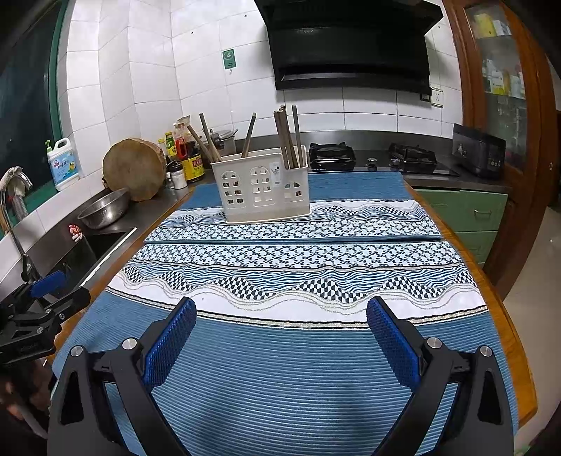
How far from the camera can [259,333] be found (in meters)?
0.243

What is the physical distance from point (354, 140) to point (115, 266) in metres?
1.242

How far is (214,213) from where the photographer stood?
54.4cm

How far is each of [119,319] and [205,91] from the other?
4.260 feet

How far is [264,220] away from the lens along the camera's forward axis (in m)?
0.467

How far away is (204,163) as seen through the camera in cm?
108.6

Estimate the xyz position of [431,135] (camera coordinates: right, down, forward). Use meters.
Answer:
(0.947, -0.646, 0.984)

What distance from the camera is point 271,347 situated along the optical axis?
8.87 inches

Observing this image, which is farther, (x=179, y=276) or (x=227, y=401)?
(x=179, y=276)

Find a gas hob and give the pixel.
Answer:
(372, 158)

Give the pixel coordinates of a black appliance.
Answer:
(478, 150)

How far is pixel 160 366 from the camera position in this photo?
0.214 feet

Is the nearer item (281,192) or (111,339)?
(111,339)

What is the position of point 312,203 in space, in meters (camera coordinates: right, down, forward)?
(0.080, -0.084, 0.512)

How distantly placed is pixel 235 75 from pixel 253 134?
1.304 ft

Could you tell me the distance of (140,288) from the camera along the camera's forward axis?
0.330m

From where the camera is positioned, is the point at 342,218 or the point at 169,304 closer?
the point at 169,304

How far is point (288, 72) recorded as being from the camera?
901 millimetres

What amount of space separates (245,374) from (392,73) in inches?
54.21
